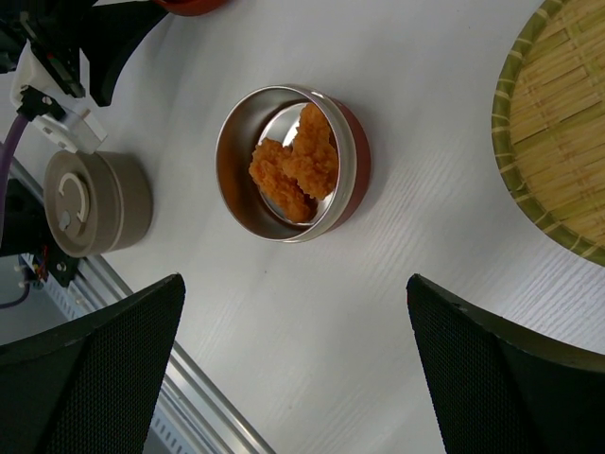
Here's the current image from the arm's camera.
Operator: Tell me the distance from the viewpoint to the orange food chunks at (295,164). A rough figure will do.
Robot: The camera is 0.26 m from the orange food chunks at (295,164).
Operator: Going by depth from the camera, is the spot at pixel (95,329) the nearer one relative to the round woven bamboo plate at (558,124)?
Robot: yes
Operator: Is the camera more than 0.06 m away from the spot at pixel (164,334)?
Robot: yes
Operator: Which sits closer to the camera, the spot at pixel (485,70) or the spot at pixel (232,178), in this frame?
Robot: The spot at pixel (485,70), it seems.
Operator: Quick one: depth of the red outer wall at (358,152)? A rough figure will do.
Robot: That's 0.25 m.
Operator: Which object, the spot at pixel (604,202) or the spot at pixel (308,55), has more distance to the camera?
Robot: That would be the spot at pixel (308,55).
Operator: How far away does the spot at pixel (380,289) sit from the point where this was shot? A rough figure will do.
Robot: Looks like 0.29 m.
